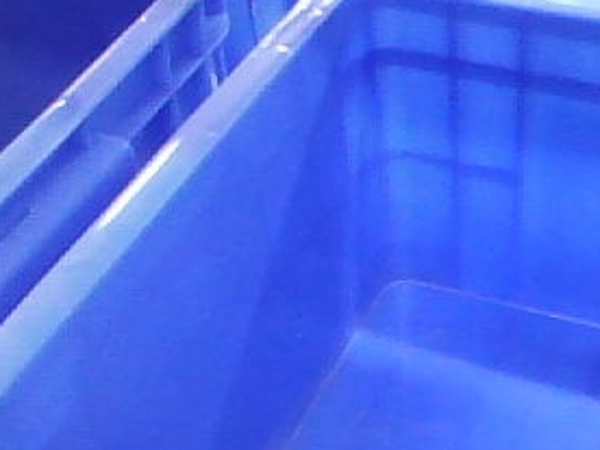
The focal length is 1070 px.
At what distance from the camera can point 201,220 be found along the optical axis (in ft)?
1.159

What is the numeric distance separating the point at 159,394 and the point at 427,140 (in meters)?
0.175

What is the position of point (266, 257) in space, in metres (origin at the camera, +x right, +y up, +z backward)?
(-0.013, -0.012, -0.404)

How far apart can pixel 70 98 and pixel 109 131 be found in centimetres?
2.2

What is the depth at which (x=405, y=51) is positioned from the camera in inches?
17.19

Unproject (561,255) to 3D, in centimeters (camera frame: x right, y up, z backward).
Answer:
(11.6, -1.3, -46.5)

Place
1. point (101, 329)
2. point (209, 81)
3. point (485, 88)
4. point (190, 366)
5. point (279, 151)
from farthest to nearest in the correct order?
point (209, 81)
point (485, 88)
point (279, 151)
point (190, 366)
point (101, 329)

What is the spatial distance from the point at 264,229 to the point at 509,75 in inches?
4.55

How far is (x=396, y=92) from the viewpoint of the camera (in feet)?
1.482

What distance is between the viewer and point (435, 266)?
0.506 metres

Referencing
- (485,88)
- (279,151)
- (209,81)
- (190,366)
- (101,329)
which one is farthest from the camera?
(209,81)

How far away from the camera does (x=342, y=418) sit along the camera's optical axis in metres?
0.464

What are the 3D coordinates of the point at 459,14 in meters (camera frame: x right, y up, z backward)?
(0.062, 0.081, -0.415)

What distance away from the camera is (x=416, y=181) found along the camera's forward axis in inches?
18.83

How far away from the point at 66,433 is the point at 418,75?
21.4cm

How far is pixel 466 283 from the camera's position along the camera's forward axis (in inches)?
19.83

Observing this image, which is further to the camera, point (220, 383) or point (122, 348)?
point (220, 383)

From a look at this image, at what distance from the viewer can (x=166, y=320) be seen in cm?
34.5

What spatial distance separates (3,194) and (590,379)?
0.260 metres

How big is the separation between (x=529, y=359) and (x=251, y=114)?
0.186m

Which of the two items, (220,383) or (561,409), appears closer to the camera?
(220,383)

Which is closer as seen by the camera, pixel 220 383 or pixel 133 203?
pixel 133 203

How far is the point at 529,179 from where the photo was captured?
1.467ft
